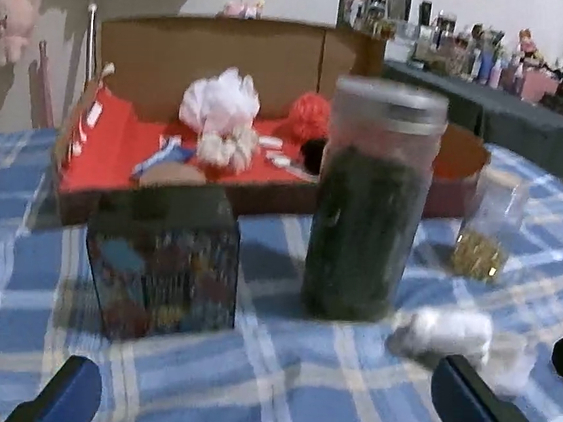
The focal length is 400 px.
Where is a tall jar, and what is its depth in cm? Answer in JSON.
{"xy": [386, 127], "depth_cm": 16.2}
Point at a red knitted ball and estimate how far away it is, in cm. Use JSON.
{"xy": [309, 113], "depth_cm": 44.3}
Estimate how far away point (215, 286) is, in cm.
18.7
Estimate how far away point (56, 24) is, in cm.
100.7
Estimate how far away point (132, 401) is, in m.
0.161
